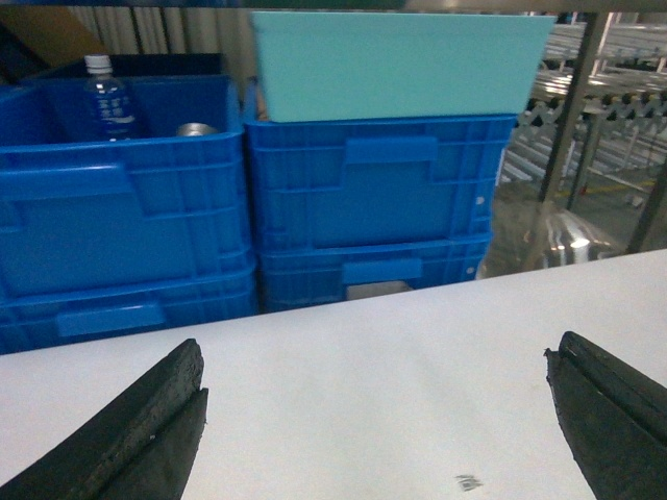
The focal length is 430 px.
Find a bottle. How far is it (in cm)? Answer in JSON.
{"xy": [107, 96], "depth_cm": 64.5}
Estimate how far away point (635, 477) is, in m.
0.078
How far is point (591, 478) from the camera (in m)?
0.089
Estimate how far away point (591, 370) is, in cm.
8.8
